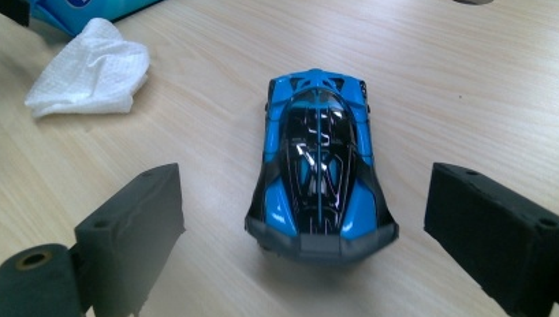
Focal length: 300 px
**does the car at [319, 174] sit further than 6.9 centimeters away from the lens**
yep

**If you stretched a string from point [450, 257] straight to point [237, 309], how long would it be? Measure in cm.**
approximately 11.1 centimeters

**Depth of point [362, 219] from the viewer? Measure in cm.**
approximately 12.6 centimeters

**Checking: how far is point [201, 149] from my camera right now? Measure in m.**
approximately 0.206 meters

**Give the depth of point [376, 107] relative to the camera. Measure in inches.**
approximately 8.7 inches

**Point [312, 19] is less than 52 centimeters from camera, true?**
yep

